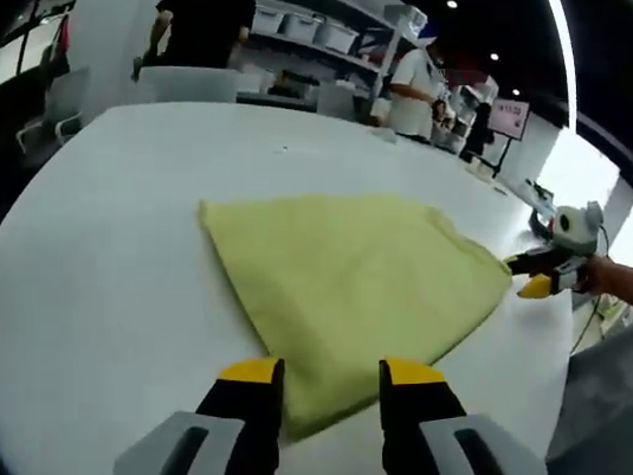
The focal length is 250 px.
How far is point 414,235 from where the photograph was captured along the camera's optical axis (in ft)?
1.00

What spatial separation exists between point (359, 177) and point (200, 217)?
301 mm

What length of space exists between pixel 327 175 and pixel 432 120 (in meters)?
1.46

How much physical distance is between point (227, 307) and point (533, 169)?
18.308 ft

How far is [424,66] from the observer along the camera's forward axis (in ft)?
3.87

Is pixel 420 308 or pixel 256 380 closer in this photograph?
pixel 256 380

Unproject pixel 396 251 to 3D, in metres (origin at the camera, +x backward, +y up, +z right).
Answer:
(-0.262, -0.015, 0.087)

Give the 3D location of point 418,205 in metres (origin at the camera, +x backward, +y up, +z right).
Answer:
(-0.394, 0.055, 0.169)

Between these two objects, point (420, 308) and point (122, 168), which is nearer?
point (420, 308)

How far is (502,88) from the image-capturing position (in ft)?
11.27

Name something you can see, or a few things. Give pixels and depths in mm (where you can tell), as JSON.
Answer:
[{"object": "white table", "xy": [89, 263]}, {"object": "garment", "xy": [349, 287], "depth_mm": 198}]

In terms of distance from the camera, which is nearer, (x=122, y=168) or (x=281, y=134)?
(x=122, y=168)

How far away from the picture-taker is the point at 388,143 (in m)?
0.91

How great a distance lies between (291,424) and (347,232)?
19.7cm

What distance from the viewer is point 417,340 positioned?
0.17 m

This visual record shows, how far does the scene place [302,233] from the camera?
240 mm

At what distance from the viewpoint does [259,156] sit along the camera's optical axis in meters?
0.40

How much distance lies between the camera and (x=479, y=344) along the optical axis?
0.589ft
